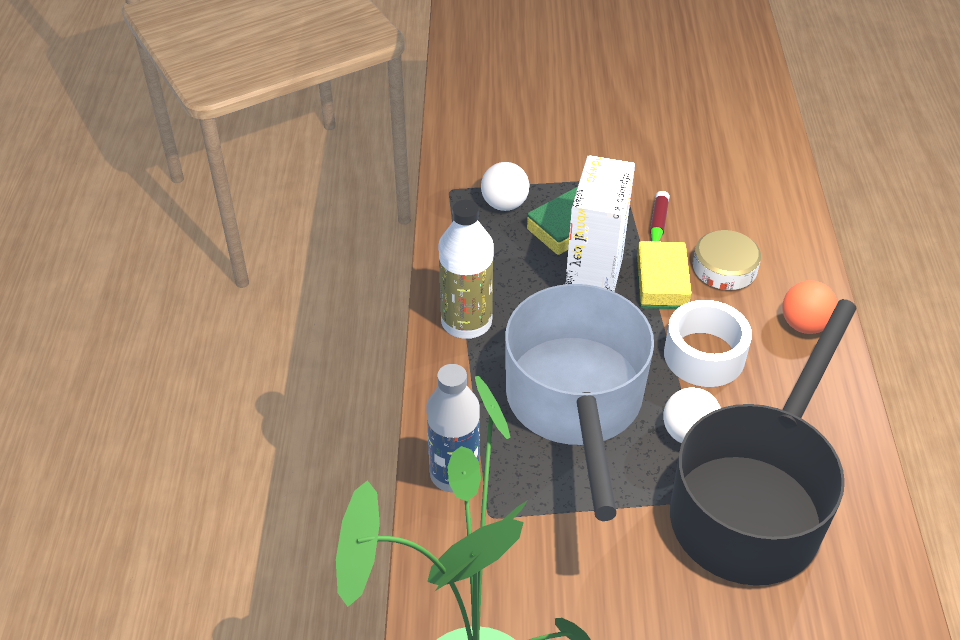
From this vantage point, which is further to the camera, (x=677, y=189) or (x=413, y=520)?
(x=677, y=189)

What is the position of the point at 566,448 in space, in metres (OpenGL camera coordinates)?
(0.100, -0.148, -1.324)

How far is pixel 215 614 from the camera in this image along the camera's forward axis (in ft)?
6.144

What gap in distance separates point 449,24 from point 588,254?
67.3 centimetres

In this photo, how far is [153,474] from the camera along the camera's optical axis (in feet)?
6.752

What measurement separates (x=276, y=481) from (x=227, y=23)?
34.77 inches

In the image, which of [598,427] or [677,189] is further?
[677,189]

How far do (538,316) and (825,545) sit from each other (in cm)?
41.8

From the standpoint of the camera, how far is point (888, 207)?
2544 millimetres

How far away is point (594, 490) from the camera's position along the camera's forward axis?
45.11 inches

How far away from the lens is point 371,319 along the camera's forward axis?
7.588 ft

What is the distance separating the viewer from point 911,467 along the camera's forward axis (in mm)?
2072

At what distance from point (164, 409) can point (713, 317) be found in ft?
3.812

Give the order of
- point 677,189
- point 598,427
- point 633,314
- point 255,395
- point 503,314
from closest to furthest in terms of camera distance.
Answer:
point 598,427, point 633,314, point 503,314, point 677,189, point 255,395

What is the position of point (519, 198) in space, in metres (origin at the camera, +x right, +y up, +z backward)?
(0.054, 0.165, -1.562)

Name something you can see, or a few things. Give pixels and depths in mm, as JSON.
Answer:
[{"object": "pot", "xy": [760, 480], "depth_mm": 1290}]

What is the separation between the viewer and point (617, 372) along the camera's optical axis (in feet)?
4.579

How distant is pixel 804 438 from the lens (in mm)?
1244
